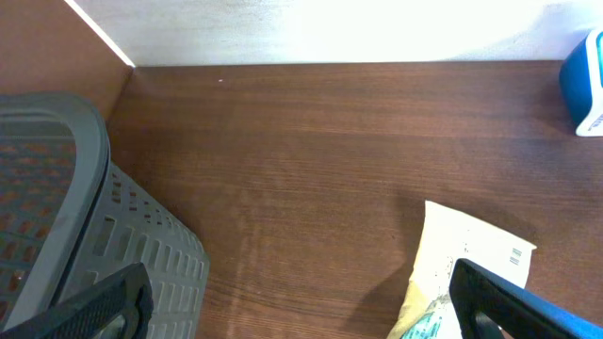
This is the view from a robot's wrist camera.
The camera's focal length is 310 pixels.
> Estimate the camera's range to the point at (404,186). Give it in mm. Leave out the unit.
439
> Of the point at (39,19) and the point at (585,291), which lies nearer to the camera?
point at (585,291)
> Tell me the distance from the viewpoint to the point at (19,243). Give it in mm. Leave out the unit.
369
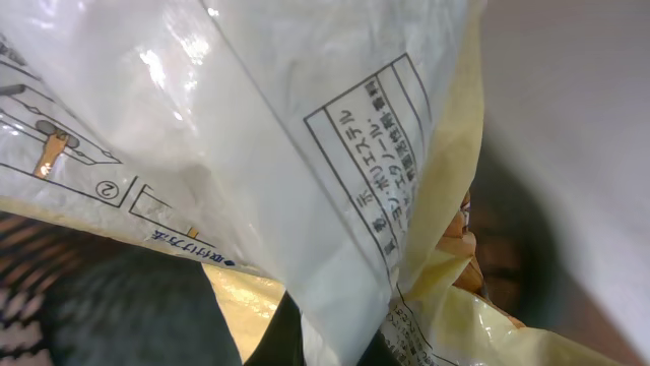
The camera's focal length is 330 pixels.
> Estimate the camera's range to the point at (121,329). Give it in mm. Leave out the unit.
346
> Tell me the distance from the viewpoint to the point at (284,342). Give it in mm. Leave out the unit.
64
